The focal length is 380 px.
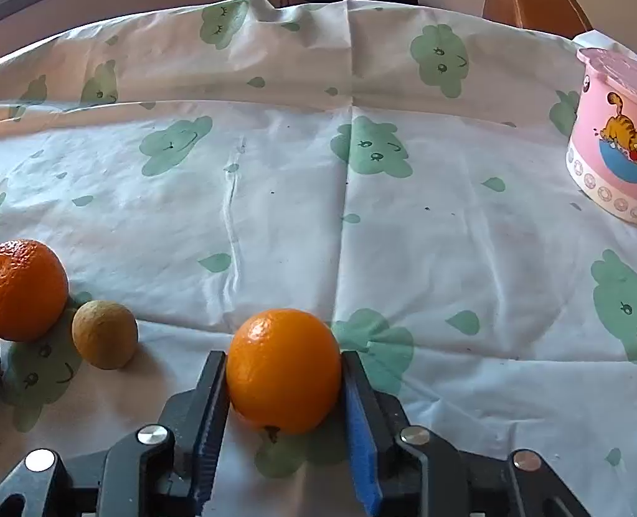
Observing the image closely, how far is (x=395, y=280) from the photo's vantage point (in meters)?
0.152

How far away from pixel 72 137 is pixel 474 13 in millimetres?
2282

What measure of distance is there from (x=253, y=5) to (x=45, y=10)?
1.225 metres

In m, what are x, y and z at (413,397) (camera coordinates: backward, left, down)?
(-0.120, -0.033, 0.047)

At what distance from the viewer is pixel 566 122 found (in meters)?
0.241

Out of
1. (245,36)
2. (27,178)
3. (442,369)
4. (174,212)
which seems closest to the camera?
(442,369)

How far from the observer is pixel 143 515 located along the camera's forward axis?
2.01 inches

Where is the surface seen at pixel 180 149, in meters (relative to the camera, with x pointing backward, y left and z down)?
(-0.221, 0.085, -0.069)

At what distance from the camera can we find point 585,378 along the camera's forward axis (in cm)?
12.3

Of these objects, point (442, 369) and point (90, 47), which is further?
point (90, 47)

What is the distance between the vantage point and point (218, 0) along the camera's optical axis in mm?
1599

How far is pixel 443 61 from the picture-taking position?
0.802ft

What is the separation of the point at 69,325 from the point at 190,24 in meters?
0.265

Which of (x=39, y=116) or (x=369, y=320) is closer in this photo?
(x=369, y=320)

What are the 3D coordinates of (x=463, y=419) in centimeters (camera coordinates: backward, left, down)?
(-11.5, -5.0, 5.4)

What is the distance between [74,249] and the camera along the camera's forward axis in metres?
0.165

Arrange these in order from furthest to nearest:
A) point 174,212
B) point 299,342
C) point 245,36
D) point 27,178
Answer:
point 245,36, point 27,178, point 174,212, point 299,342

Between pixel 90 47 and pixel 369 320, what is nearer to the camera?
pixel 369 320

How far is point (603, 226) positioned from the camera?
0.591ft

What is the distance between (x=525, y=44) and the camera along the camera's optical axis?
0.801ft

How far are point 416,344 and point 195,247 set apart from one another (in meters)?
0.103

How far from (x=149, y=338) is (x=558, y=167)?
0.261m

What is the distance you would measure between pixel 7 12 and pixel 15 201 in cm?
122.0
